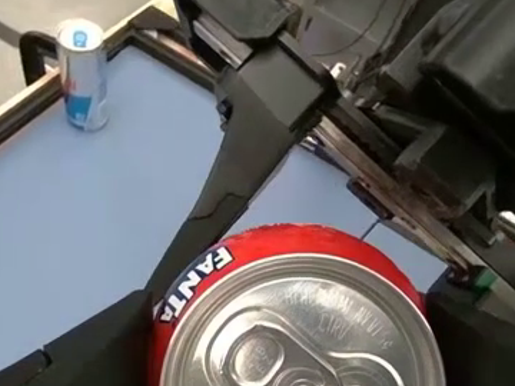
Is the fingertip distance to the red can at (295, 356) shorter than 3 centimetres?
yes

